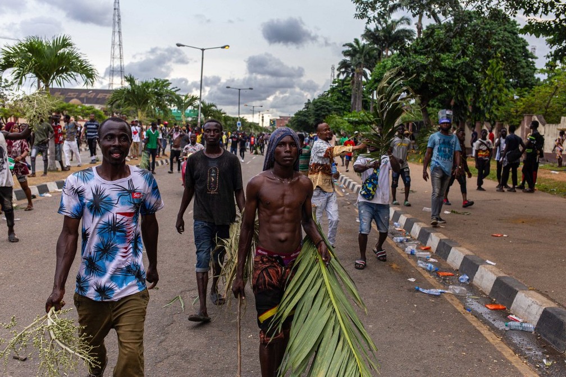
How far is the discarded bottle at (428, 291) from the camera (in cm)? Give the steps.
Opposite edges: (414, 289), (445, 292)
Actual size ≈ 34.2 cm
Size in pixels = √((445 − 414)² + (292 − 289)²) = 31 px
Focal length ≈ 530 px
Distance from the camera = focal length × actual size / size in pixels = 530 × 34.2 / 31 = 584.7 cm
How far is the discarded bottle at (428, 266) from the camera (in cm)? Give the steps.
Opposite edges: (417, 261), (438, 270)
Actual size ≈ 30.7 cm
Size in pixels = √((438 − 417)² + (270 − 261)²) = 23 px
Distance from the camera = focal length × actual size / size in pixels = 530 × 30.7 / 23 = 707.4 cm
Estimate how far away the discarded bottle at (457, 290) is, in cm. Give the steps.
Opposite edges: (448, 288), (467, 292)
Actual size ≈ 22.1 cm
Size in pixels = √((467 − 448)² + (292 − 288)²) = 19 px
Distance from the camera = focal length × actual size / size in pixels = 530 × 22.1 / 19 = 616.5 cm
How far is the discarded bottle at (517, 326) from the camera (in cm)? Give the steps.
Opposite edges: (505, 324), (534, 328)
Actual size ≈ 27.3 cm
Size in pixels = √((534 − 505)² + (328 − 324)²) = 29 px
Distance from the camera = focal length × actual size / size in pixels = 530 × 27.3 / 29 = 498.9 cm
